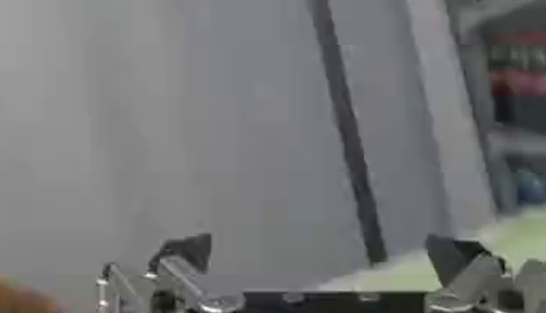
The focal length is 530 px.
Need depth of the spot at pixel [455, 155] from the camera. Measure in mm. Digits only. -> 1674
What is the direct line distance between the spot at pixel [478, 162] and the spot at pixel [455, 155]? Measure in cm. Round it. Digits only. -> 13
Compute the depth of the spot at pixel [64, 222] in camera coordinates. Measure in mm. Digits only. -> 1579
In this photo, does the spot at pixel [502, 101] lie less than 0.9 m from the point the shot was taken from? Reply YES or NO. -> NO
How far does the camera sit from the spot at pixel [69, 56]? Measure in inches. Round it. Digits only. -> 60
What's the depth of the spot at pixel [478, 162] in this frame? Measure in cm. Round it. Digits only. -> 154
